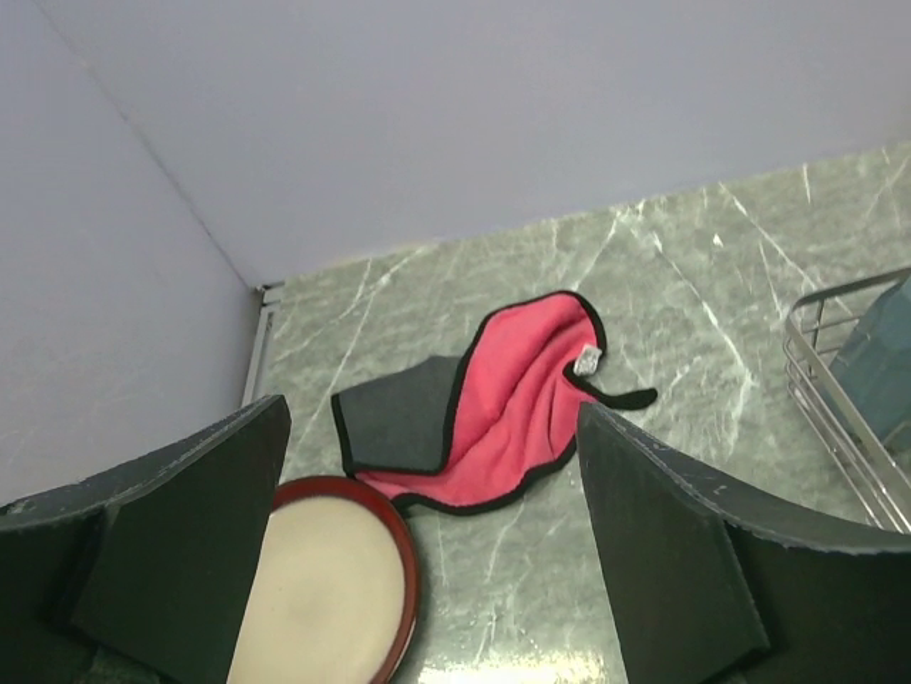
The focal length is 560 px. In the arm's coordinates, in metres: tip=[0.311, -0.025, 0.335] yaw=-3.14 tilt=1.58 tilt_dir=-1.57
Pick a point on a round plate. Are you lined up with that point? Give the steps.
Round plate: at (320, 485)
Spot straight below the gripper: (544, 658)
Error right in the picture ≈ -0.183 m
Error up in the picture ≈ 0.138 m
Picture right, in the arm's axes = (cos(yaw), sin(yaw)) = (cos(-3.14), sin(-3.14)) = (-1.000, -0.002)
Picture up, in the arm's axes = (-sin(yaw), cos(yaw)) = (0.002, -1.000)
Move = error right × picture right + error up × picture up = -0.183 × (-1.000, -0.002) + 0.138 × (0.002, -1.000) = (0.183, -0.138) m
Target = tip + move = (0.311, -0.025) + (0.183, -0.138) = (0.494, -0.163) m
Distance to move = √(0.183² + (-0.138)²) = 0.229 m
Lined up (within 0.02 m)? 0.229 ≥ 0.02, so no
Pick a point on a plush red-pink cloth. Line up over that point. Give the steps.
Plush red-pink cloth: at (517, 398)
Spot straight below the gripper: (544, 658)
Error right in the picture ≈ -0.004 m
Error up in the picture ≈ 0.207 m
Picture right, in the arm's axes = (cos(yaw), sin(yaw)) = (cos(-3.14), sin(-3.14)) = (-1.000, -0.002)
Picture up, in the arm's axes = (-sin(yaw), cos(yaw)) = (0.002, -1.000)
Move = error right × picture right + error up × picture up = -0.004 × (-1.000, -0.002) + 0.207 × (0.002, -1.000) = (0.004, -0.207) m
Target = tip + move = (0.311, -0.025) + (0.004, -0.207) = (0.315, -0.232) m
Distance to move = √(0.004² + (-0.207)²) = 0.207 m
Lined up to begin with (within 0.02 m)? 0.207 ≥ 0.02, so no
